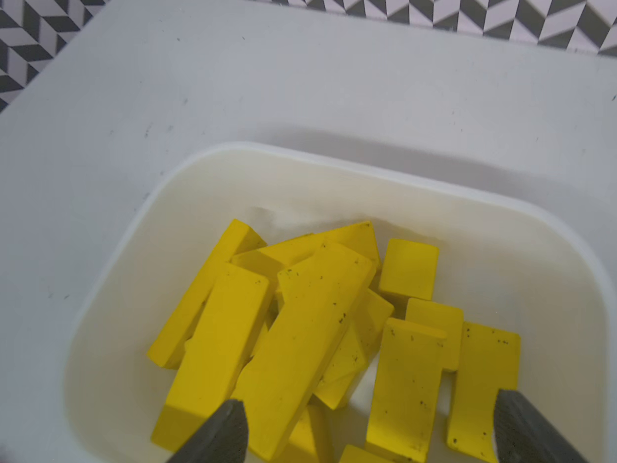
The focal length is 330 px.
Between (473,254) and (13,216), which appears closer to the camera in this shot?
(473,254)

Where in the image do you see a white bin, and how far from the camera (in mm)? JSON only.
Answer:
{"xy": [338, 179], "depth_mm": 186}

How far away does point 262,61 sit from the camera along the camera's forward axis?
1.112ft

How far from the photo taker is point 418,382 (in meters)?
0.151

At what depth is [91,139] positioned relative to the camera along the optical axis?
344mm

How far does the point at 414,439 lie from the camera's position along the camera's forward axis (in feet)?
0.469

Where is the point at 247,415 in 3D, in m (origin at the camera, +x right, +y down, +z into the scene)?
(-0.025, 0.075, 0.153)

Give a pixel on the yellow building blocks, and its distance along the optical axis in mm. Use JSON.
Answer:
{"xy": [313, 323], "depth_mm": 160}

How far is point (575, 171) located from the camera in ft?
0.725

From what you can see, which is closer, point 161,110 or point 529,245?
point 529,245

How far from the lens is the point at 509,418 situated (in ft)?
0.252

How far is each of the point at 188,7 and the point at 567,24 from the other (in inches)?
15.84

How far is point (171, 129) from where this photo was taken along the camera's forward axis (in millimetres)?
325

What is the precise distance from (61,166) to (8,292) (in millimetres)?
112

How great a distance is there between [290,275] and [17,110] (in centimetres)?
39.3

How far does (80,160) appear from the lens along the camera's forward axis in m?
0.335

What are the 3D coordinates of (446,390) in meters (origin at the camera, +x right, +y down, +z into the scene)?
(0.079, 0.084, 0.184)

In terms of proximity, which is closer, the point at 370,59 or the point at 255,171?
the point at 255,171

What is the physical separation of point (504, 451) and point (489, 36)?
32.6 centimetres
